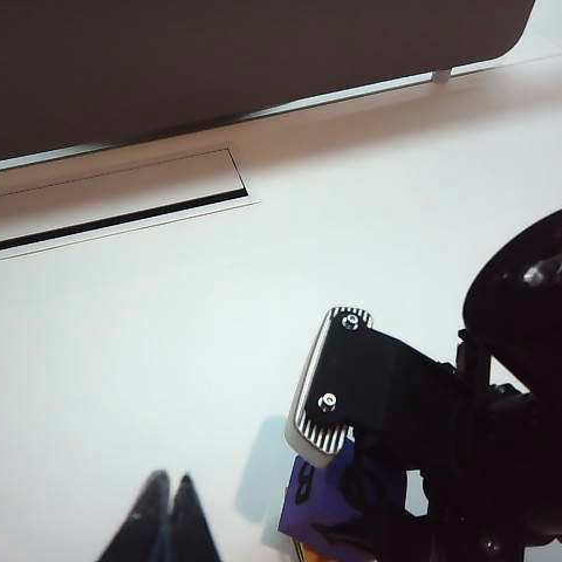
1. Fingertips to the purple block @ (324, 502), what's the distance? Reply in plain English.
I estimate 9.4in.
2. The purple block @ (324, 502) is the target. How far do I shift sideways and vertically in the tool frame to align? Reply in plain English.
Shift 2.6in right and 7.1in down.
